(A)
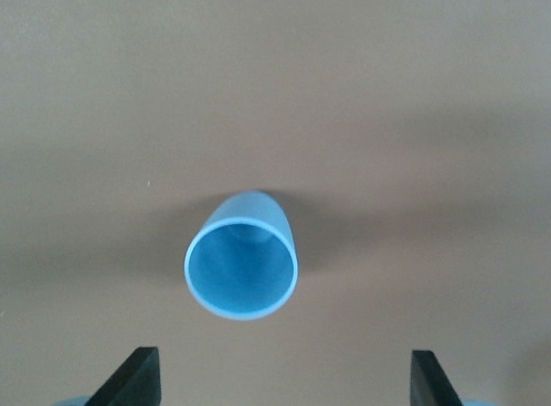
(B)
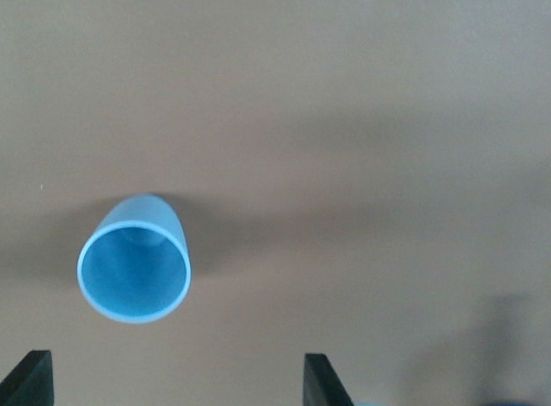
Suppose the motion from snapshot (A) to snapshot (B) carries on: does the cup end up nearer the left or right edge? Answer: left
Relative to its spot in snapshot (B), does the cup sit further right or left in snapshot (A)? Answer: right
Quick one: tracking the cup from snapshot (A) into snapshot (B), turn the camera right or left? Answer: left
